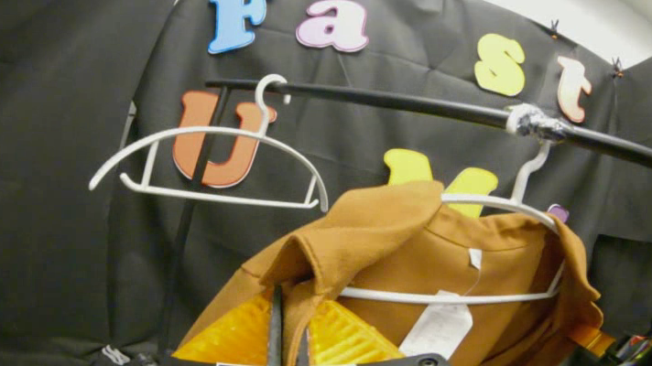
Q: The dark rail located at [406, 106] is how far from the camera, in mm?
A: Its depth is about 246 mm.
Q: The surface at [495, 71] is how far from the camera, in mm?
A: Its depth is about 700 mm.
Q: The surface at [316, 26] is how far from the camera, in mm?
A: Its depth is about 745 mm.
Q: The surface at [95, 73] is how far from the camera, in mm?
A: Its depth is about 585 mm.
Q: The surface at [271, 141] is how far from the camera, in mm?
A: Its depth is about 340 mm.
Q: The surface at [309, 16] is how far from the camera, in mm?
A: Its depth is about 755 mm.
